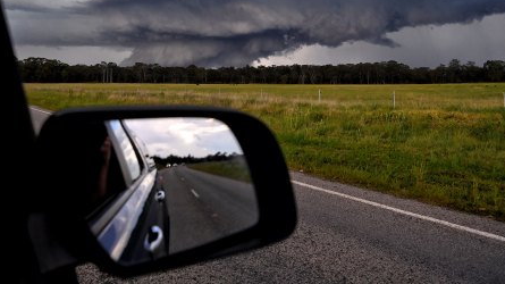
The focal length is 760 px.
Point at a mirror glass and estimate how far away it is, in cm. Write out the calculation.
Location: (169, 188)
Edges: (87, 217), (246, 165)
Size in the image = √((246 − 87)² + (217 − 165)²) = 167 px
True size ≈ 15.9 cm
Depth = focal length × true size ÷ size in the image = 760 × 15.9 ÷ 167 = 72.4 cm
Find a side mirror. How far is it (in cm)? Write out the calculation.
Location: (157, 186)
Edges: (36, 193), (288, 182)
Size in the image = √((288 − 36)² + (193 − 182)²) = 252 px
True size ≈ 23.6 cm
Depth = focal length × true size ÷ size in the image = 760 × 23.6 ÷ 252 = 71.2 cm
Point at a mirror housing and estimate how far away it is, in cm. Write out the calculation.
Location: (70, 201)
Edges: (34, 194), (291, 185)
Size in the image = √((291 − 34)² + (194 − 185)²) = 257 px
True size ≈ 21.2 cm
Depth = focal length × true size ÷ size in the image = 760 × 21.2 ÷ 257 = 62.7 cm
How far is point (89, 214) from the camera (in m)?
0.621
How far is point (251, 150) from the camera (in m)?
0.751
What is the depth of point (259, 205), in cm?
72.6
